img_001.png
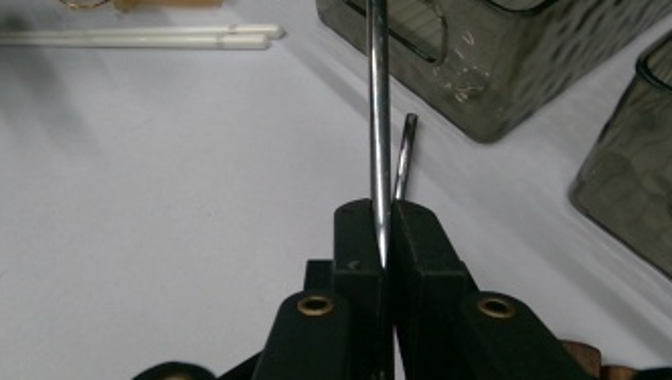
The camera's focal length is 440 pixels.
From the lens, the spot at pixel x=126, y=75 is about 28.7 cm away.
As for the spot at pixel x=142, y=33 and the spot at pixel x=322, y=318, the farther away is the spot at pixel x=142, y=33.
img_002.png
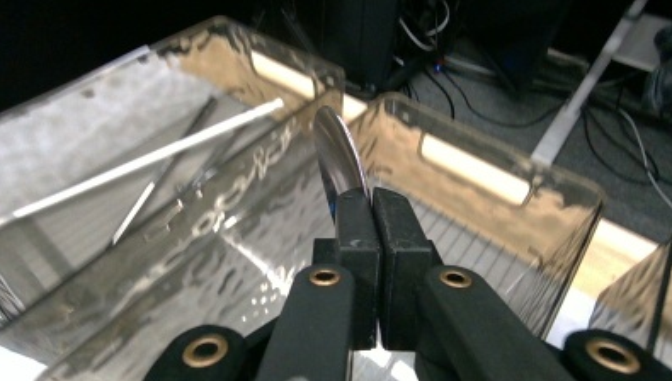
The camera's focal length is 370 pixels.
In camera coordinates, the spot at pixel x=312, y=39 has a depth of 140.5 cm.
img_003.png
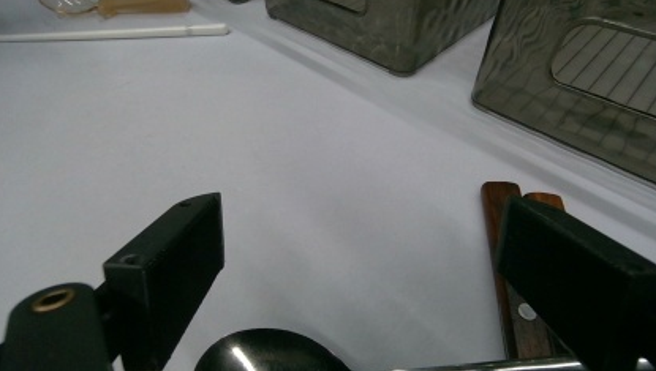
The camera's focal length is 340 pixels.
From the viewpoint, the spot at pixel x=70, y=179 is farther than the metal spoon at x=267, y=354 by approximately 7.1 cm.
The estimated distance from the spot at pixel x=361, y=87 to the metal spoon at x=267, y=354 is 16.4 cm.
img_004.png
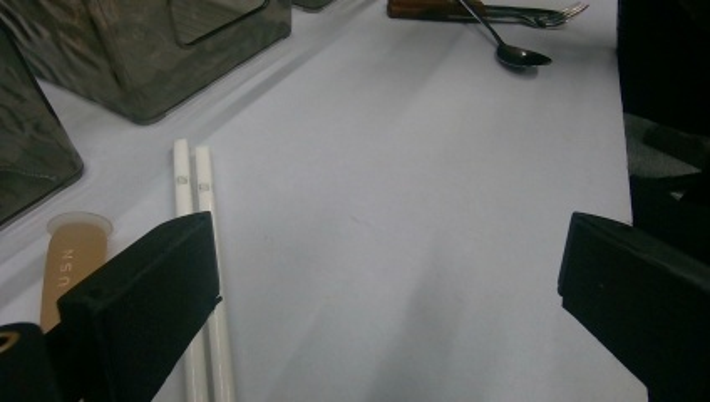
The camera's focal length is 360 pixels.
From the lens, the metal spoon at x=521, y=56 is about 29.4 cm away.
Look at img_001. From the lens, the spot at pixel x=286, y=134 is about 24.0 cm away.
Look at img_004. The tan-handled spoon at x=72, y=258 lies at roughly 12.9 cm from the camera.
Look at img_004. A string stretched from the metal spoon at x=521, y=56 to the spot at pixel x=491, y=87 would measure 4.8 cm.
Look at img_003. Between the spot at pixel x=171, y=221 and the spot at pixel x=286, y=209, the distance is 8.6 cm.
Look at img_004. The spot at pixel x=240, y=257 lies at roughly 15.7 cm from the camera.
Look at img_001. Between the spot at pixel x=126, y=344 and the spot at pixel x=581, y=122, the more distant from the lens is the spot at pixel x=581, y=122.
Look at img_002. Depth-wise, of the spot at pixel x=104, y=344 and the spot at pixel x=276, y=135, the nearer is the spot at pixel x=104, y=344.
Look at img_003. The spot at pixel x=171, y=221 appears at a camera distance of 7.5 cm.
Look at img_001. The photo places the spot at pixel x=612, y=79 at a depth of 23.7 cm.
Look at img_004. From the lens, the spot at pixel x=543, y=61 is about 28.7 cm away.
